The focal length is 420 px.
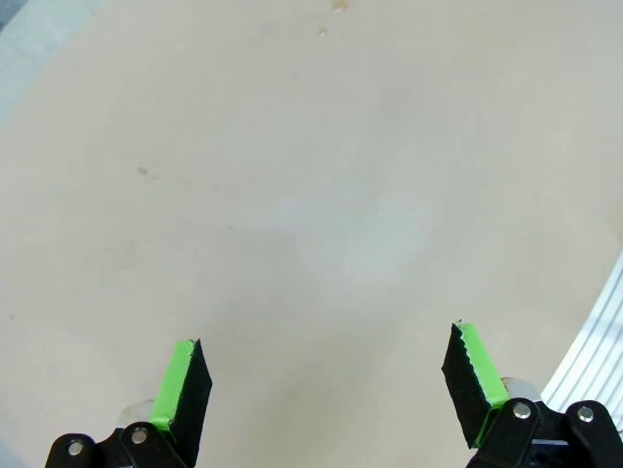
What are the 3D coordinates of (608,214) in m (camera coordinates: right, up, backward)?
(0.328, 0.022, -0.380)

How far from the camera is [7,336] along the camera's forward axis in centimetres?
32.6

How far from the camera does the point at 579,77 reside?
0.390 metres

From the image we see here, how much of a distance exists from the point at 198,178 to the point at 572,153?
14.96 inches

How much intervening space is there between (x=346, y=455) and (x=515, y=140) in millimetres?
342

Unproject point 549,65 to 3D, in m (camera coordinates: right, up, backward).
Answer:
(0.266, 0.189, -0.388)

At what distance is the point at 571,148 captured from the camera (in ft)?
1.252

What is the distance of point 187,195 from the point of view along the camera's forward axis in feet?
1.147

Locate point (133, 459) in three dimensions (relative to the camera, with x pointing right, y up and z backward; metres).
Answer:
(-0.042, -0.054, -0.083)

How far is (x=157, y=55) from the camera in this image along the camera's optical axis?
1.174 feet

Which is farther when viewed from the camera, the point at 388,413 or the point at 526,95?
the point at 526,95

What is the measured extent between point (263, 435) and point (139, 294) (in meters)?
0.164

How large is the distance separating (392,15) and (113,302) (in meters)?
0.382

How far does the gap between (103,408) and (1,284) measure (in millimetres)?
159

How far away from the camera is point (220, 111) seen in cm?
35.8

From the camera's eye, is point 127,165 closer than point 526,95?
Yes

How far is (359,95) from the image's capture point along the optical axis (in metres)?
0.368

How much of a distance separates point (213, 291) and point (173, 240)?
2.20 inches

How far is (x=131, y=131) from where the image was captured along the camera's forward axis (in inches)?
13.80

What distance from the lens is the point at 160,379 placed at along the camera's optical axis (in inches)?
13.20

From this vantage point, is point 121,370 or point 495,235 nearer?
point 121,370
